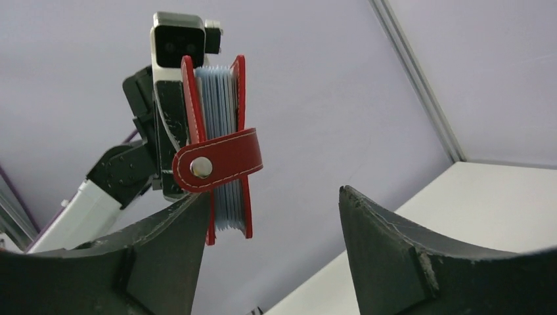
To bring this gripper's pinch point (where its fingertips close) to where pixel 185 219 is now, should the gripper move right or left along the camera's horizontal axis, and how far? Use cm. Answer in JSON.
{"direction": "left", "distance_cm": 3.2}

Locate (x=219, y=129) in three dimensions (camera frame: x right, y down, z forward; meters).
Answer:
(-0.031, -0.015, 0.151)

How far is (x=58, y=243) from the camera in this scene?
13.04 inches

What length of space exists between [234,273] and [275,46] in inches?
23.24

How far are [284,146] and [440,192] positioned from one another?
42.3cm

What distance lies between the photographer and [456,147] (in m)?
0.829

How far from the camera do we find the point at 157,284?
0.081 meters

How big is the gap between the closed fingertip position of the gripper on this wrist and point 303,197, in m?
0.622

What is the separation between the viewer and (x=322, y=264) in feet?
2.575

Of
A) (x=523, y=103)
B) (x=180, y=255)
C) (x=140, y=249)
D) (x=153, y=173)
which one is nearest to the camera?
(x=140, y=249)

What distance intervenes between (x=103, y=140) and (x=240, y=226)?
61.9 cm

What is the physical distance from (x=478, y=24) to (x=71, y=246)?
0.807 meters

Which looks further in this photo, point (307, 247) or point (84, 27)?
point (307, 247)

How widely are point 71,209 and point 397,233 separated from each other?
367 millimetres

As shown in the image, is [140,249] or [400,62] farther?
[400,62]

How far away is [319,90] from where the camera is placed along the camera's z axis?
2.466 ft

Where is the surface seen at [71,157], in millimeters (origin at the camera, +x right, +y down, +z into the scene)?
(-461, -3, 630)

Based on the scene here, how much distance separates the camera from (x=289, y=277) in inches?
30.20

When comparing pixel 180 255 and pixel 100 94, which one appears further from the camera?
pixel 100 94

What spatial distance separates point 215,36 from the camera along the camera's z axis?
0.832 ft

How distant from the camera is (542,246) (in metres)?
0.461

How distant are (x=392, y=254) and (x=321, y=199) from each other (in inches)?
27.80

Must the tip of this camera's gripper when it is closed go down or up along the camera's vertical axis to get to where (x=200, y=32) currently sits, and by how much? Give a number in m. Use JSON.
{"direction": "up", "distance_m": 0.125}

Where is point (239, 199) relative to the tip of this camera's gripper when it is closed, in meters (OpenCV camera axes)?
(-0.019, 0.006, 0.005)

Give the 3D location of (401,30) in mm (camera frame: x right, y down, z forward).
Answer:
(339, -349, 768)

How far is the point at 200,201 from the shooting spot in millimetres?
124

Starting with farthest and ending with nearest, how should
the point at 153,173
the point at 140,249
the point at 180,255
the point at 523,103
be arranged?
the point at 523,103 → the point at 153,173 → the point at 180,255 → the point at 140,249
